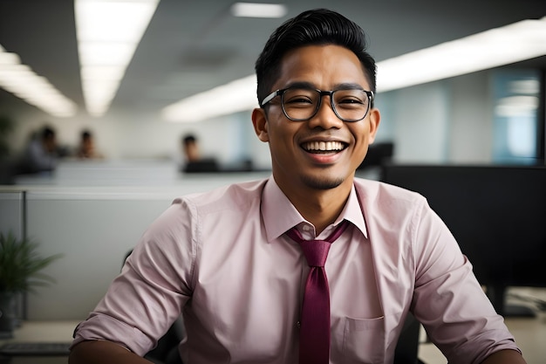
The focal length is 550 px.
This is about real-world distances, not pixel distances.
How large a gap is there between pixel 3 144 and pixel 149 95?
3.88 meters

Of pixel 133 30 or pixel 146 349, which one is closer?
pixel 146 349

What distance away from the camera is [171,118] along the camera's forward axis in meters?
14.3

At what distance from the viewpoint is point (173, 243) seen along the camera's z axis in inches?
42.0

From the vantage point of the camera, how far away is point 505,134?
8602 mm

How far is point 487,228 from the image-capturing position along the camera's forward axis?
1.54 m

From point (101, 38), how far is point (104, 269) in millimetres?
5146

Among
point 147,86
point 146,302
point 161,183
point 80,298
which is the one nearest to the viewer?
point 146,302

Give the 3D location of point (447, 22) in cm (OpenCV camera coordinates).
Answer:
(209, -192, 655)

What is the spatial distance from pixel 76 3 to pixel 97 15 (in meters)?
0.28

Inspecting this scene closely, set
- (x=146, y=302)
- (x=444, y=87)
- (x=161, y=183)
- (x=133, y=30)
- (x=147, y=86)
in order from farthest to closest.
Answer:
(x=147, y=86)
(x=444, y=87)
(x=133, y=30)
(x=161, y=183)
(x=146, y=302)

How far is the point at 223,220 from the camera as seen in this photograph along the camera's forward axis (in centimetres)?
114

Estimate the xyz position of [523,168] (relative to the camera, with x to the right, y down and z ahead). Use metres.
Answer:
(0.71, -0.04, 1.54)

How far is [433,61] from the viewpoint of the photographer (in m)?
7.57

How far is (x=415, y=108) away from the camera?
9766 millimetres

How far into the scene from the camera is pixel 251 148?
13.8 meters

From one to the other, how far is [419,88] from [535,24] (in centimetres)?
367

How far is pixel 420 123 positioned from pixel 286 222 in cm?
905

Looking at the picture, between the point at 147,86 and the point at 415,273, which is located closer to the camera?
the point at 415,273

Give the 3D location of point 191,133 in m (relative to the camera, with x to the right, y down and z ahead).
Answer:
(-2.08, -1.24, 13.90)

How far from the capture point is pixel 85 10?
544 cm

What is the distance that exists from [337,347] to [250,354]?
0.18m

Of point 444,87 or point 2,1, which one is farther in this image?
point 444,87
